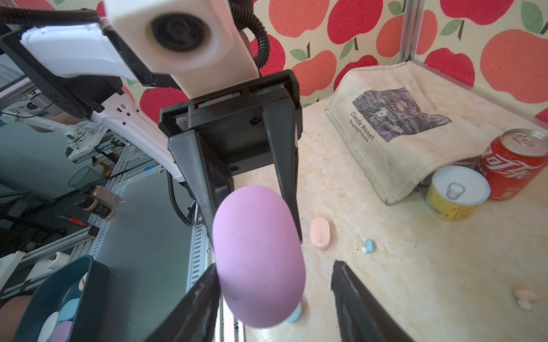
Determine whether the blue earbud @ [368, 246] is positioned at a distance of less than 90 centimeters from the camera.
yes

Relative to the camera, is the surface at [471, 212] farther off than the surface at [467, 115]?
no

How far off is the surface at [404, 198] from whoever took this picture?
39.3 centimeters

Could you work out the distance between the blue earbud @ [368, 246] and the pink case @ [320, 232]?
9.1 centimeters

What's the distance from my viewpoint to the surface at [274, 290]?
8.3 centimeters

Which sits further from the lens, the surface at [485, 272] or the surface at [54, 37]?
the surface at [485, 272]

